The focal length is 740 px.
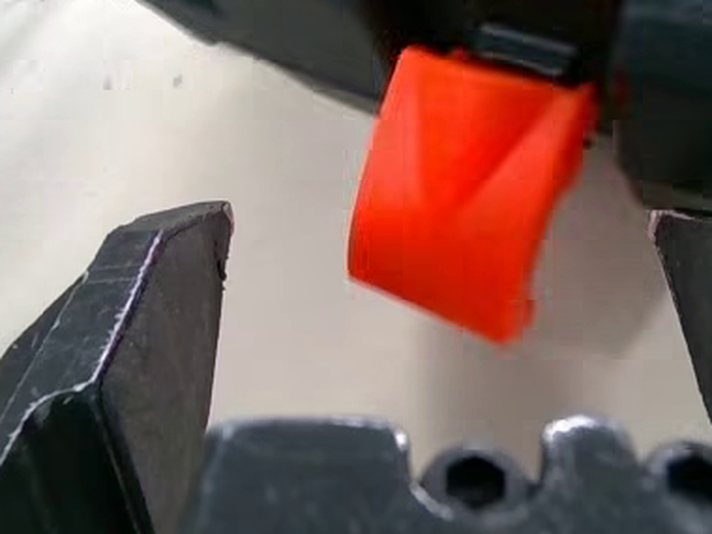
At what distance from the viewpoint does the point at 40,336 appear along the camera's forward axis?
68 millimetres

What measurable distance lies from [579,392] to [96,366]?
0.083 metres

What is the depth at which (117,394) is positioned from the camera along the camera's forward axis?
64 millimetres

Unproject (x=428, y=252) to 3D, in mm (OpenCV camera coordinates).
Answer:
(10, -2, 96)

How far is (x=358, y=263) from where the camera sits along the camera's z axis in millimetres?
103

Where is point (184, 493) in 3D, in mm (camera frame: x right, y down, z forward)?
(-17, 22, 75)

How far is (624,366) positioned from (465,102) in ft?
0.181

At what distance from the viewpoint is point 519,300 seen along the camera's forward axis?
0.096m

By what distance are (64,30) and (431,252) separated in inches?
6.32

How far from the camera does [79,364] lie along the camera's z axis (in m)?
0.064

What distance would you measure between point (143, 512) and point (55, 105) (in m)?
0.161

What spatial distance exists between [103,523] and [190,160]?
0.121 m

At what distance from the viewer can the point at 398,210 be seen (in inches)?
3.80

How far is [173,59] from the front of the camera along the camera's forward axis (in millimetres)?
188

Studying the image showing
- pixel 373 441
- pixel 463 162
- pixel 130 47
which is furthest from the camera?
pixel 130 47

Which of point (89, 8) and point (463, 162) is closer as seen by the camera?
point (463, 162)

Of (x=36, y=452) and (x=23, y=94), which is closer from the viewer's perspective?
(x=36, y=452)

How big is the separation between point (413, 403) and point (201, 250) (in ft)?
0.197

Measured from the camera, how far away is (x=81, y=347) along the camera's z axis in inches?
2.60

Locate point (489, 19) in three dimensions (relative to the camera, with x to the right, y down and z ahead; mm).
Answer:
(17, -32, 91)

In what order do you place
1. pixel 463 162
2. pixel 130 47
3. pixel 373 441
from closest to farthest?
pixel 373 441 → pixel 463 162 → pixel 130 47

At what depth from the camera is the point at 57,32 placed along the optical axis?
0.210 meters

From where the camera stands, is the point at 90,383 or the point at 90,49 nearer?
the point at 90,383
